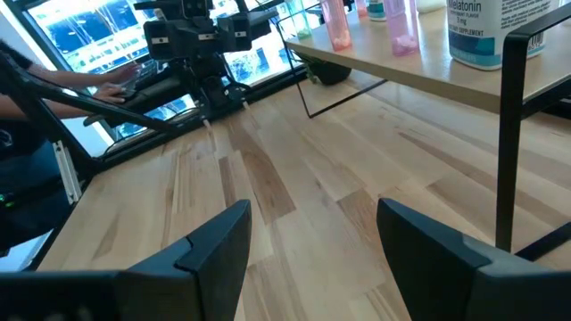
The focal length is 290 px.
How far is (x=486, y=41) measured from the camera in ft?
0.55

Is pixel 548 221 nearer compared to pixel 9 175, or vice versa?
pixel 548 221

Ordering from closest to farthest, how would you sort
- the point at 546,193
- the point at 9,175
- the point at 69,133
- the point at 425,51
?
the point at 425,51 < the point at 546,193 < the point at 69,133 < the point at 9,175

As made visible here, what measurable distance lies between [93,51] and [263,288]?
367.2 centimetres

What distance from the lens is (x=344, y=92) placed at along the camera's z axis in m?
0.60

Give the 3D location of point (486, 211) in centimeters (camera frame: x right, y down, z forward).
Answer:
(18.6, 4.8, 27.3)

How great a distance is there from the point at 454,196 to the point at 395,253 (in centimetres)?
24.9

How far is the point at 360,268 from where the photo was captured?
268 millimetres

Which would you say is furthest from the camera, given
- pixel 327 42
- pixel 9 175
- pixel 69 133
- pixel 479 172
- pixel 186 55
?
pixel 9 175

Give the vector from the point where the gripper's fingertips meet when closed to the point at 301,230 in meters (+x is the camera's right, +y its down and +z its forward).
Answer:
(0.001, 0.060, 0.222)

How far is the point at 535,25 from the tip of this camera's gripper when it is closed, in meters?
0.13

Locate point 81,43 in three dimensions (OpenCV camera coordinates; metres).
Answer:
(-2.178, -1.230, 2.972)

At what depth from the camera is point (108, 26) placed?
117.12 inches

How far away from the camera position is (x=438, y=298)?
0.230ft

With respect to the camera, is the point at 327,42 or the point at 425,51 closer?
the point at 425,51

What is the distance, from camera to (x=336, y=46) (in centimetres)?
32.4

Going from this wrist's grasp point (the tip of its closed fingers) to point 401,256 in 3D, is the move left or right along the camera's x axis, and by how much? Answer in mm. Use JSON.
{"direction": "right", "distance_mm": 23}

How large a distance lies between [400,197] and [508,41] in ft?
0.71

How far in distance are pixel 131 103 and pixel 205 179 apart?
0.66 metres

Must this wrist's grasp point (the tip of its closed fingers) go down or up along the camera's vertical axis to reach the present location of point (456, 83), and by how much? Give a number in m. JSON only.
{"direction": "up", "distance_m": 0.067}

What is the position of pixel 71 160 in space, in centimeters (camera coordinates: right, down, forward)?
(-50.7, -0.3, 66.2)

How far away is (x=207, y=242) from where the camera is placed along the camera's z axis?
7.0cm

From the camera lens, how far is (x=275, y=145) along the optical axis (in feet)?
1.68

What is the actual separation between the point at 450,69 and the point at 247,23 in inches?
18.35

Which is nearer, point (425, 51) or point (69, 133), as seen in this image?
point (425, 51)

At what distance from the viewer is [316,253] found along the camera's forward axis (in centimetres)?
29.8
